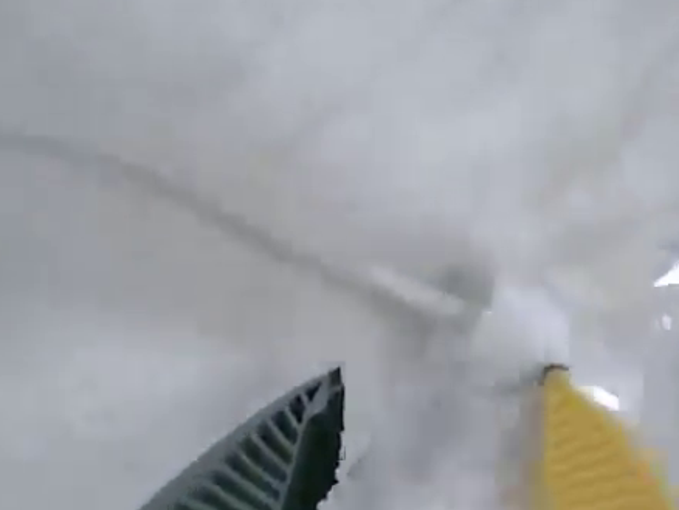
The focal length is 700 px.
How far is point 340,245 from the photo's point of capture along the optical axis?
128mm

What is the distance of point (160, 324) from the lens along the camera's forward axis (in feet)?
0.448

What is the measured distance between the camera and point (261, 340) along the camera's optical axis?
136 millimetres

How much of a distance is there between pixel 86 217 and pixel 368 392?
0.201 ft

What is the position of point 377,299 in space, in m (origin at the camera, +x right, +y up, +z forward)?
(0.007, -0.008, 0.131)

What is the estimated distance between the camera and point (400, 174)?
122mm

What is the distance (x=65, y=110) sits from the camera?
12.2 centimetres

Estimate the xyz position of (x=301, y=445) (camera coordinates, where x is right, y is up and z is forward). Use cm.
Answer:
(-0.6, -2.8, 10.3)

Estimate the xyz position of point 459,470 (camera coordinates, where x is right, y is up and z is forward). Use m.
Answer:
(0.024, -0.043, 0.139)

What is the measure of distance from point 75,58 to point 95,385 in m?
0.063

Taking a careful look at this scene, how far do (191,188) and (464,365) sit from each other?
0.059 meters

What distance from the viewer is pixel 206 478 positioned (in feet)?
0.313

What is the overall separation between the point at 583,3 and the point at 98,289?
99 millimetres

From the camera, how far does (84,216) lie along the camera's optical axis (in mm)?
129

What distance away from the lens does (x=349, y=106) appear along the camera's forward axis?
4.65 inches

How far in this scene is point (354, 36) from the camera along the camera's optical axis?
0.374 ft

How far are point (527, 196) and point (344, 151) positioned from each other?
0.033 metres
